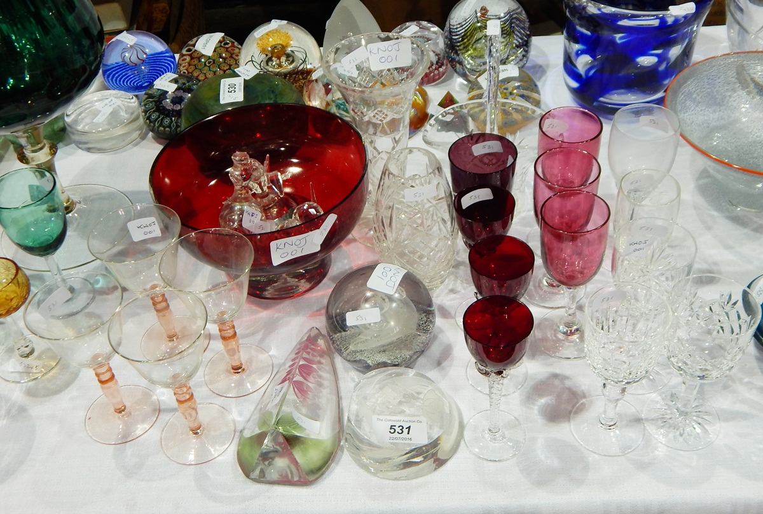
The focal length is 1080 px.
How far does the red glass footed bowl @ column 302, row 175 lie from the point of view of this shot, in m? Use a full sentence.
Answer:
The estimated depth of the red glass footed bowl @ column 302, row 175 from the camera is 1.024m.
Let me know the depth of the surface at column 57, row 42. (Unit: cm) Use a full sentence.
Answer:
The distance between the lens and the surface at column 57, row 42 is 89.6cm.
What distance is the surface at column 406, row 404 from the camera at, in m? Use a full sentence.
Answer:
From the lens, the surface at column 406, row 404 is about 0.847m away.
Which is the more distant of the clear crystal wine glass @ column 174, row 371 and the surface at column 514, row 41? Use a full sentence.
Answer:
Of the pair the clear crystal wine glass @ column 174, row 371 and the surface at column 514, row 41, the one farther out is the surface at column 514, row 41.
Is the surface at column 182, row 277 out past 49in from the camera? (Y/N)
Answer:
N
